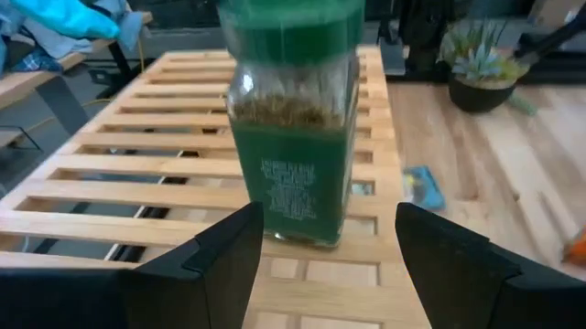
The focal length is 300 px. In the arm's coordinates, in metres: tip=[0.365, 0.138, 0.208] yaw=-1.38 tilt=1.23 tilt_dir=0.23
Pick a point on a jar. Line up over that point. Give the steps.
Jar: at (291, 129)
Where the gripper would land: (328, 282)
Gap right in the image ≈ -0.008 m
Gap up in the image ≈ 0.016 m
Image right, in the arm's axes = (cos(yaw), sin(yaw)) = (cos(-1.38), sin(-1.38)) = (0.190, -0.982)
Image up, in the arm's axes = (-sin(yaw), cos(yaw)) = (0.982, 0.190)
Move = gap right × image right + gap up × image up = -0.008 × (0.190, -0.982) + 0.016 × (0.982, 0.190) = (0.014, 0.011) m
Goal = tip + move = (0.365, 0.138) + (0.014, 0.011) = (0.379, 0.149) m
Length of the move = √(0.014² + 0.011²) = 0.018 m
Lined up already (within 0.02 m)? 0.018 < 0.02, so yes
